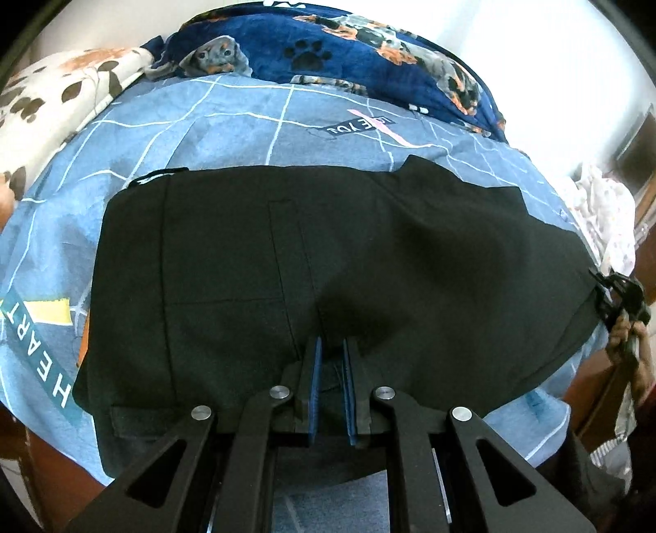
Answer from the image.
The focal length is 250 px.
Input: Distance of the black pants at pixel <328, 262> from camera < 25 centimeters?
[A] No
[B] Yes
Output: B
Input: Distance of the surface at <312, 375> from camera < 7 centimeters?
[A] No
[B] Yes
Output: A
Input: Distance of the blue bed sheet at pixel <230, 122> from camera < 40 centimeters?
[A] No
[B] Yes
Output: B
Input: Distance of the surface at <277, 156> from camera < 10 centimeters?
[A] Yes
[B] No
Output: B
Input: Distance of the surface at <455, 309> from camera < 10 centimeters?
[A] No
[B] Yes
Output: A
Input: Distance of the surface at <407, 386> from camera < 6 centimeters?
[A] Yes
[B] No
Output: B
